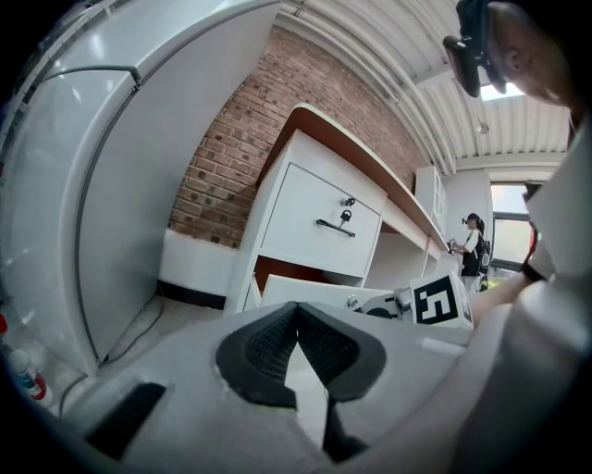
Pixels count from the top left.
What's the distance to the brick wall located at 269,139 from the camera position in centimetres? Digits only.

74.2

80 cm: is the spot at 362,171 farther than that from the camera?

nope

Who is nearer to the camera, the spot at 334,248 or the spot at 363,121?

spot at 334,248

Of the spot at 415,145 and the spot at 180,305, which is a longer way from the camera?

spot at 415,145

Is the distance from the camera to the spot at 419,193 smaller than the distance from the camera to the spot at 298,208?

nope

